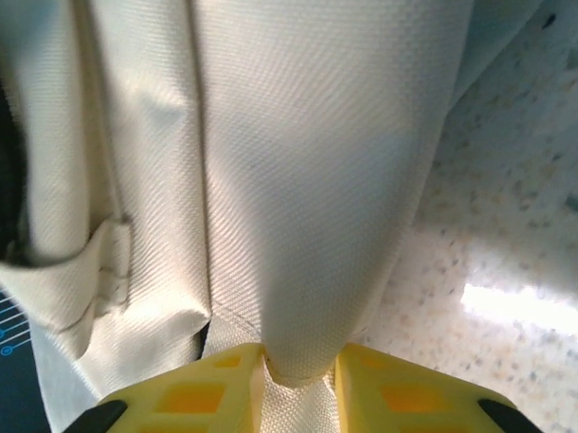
Need to know the nearer one: pixel 27,293 or pixel 126,390. Return JSON.
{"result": "pixel 126,390"}

Quick one: pixel 261,429 or pixel 256,115, which is farther out from the camera? Return JSON.
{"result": "pixel 261,429"}

Looking at this photo, what's the depth of pixel 258,43 in cm? Roughly is fine. Return JSON.
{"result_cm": 6}

Distance between pixel 258,43 and pixel 27,293 please
Use cm. Roughly is fine. Return JSON.
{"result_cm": 8}

Is pixel 386,252 less than 3.2 cm away from where the picture was taken? Return JSON.
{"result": false}

Looking at this photo, what's the depth of pixel 381,325 in cm? Roughly is fine. Return JSON.
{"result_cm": 14}

How far apart are pixel 256,115 and pixel 261,429 in real space, point to point in cm? Roughly is fine. Return JSON.
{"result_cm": 8}

